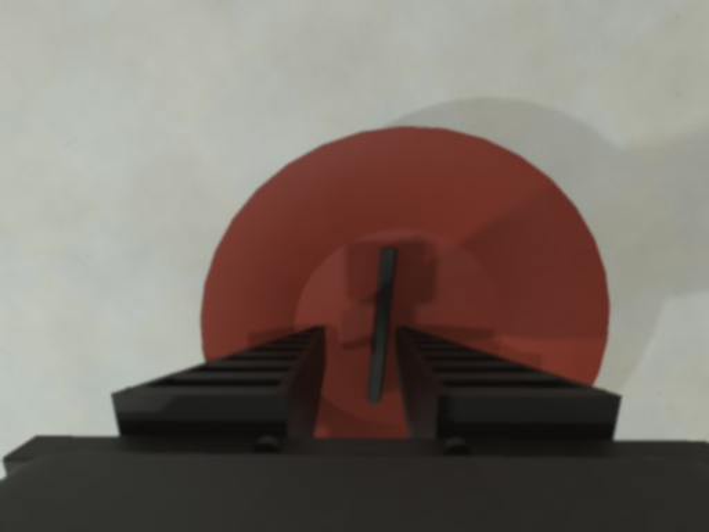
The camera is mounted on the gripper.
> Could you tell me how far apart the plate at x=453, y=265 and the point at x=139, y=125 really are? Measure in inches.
approximately 5.5 inches
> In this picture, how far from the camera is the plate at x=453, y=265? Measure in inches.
approximately 4.3 inches
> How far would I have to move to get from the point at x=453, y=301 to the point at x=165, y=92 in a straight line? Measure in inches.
approximately 5.7 inches
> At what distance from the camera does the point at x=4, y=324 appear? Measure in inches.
approximately 4.7 inches
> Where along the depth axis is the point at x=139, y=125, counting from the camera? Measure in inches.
approximately 4.1 inches
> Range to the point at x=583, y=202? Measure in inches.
approximately 4.2 inches
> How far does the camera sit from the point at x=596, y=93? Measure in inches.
approximately 3.9 inches
